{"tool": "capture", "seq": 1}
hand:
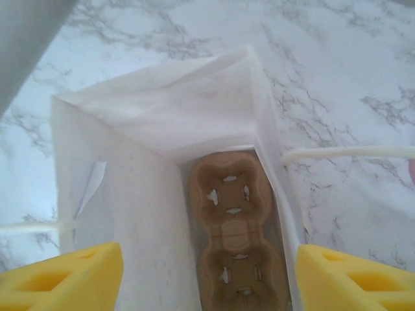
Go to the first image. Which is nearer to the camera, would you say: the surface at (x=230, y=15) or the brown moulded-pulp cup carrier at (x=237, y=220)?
The brown moulded-pulp cup carrier at (x=237, y=220), by the look of it.
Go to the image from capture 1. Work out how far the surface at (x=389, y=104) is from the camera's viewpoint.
The depth is 36.7 centimetres.
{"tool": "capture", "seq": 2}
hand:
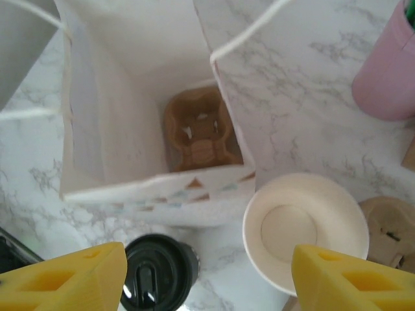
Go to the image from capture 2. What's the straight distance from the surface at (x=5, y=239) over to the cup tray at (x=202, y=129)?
Somewhere around 40.8 centimetres.
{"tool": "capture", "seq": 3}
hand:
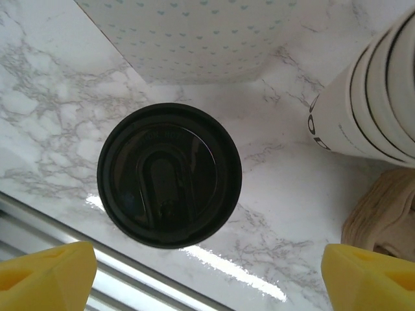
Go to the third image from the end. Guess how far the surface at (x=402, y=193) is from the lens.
Somewhere near 34.1 centimetres.
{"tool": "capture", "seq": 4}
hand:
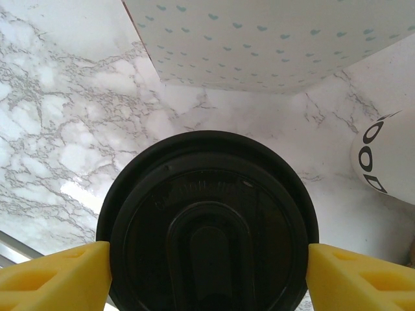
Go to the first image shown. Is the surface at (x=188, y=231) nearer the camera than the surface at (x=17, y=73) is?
yes
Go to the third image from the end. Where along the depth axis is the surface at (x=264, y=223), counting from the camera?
29.6 centimetres or so.
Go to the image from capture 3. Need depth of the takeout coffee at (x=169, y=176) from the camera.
Close to 14.3 centimetres.
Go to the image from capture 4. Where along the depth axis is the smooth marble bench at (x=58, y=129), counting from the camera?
I'd estimate 20.6 centimetres.
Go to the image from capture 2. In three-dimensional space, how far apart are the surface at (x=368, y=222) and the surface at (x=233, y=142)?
About 19.7 centimetres, straight-line.
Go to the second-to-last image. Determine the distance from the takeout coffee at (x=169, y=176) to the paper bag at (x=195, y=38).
I'd say 8.3 centimetres.
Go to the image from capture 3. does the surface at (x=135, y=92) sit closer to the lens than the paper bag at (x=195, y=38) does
no
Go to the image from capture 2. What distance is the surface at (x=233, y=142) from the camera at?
38.0 centimetres or so.
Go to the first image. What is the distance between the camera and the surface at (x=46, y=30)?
I'd say 50.6 centimetres.
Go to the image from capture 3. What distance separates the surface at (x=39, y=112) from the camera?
About 27.2 centimetres from the camera.
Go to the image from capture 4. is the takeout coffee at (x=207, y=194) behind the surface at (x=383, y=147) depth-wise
no
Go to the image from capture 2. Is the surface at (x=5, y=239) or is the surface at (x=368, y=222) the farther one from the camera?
The surface at (x=5, y=239).
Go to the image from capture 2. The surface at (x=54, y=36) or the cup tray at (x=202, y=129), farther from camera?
That's the surface at (x=54, y=36).
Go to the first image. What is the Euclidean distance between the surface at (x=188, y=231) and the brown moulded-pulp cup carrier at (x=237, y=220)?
Close to 6.3 centimetres.
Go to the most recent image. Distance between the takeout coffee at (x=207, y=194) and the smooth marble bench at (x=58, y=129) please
approx 17.1 centimetres
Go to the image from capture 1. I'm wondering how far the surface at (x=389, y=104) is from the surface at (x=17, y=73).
approx 65.0 centimetres
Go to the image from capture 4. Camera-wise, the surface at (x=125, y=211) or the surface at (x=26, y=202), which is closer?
The surface at (x=125, y=211), by the look of it.
